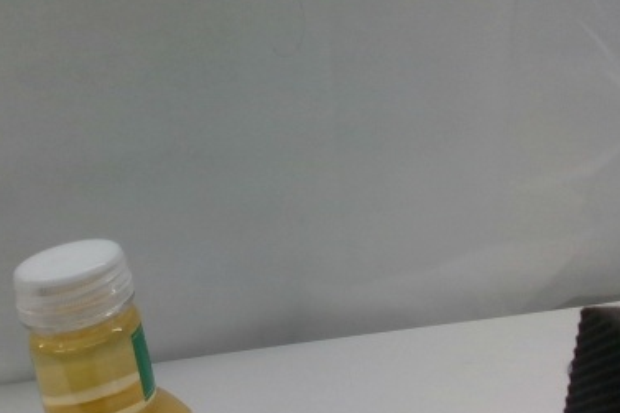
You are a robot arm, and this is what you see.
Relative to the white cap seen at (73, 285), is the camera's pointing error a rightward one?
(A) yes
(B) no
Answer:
A
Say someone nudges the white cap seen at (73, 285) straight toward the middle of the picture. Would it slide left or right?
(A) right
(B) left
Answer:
A
